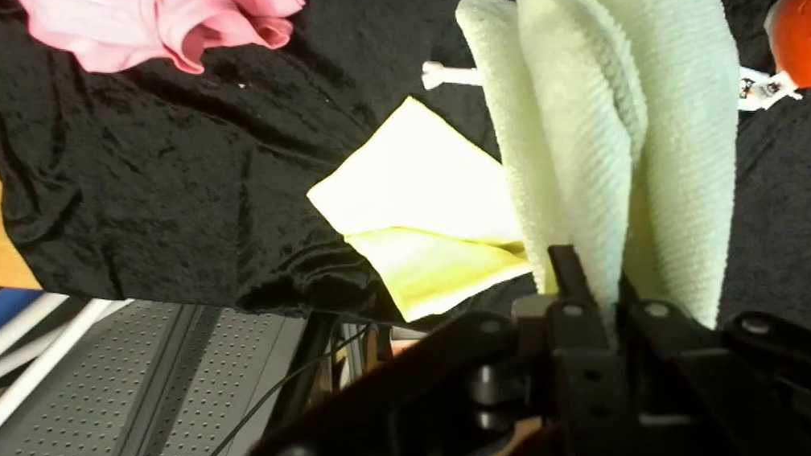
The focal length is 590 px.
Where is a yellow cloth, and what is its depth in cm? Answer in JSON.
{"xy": [412, 199], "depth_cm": 56.1}
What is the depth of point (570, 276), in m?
0.147
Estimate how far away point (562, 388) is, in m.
0.094
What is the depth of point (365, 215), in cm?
57.4
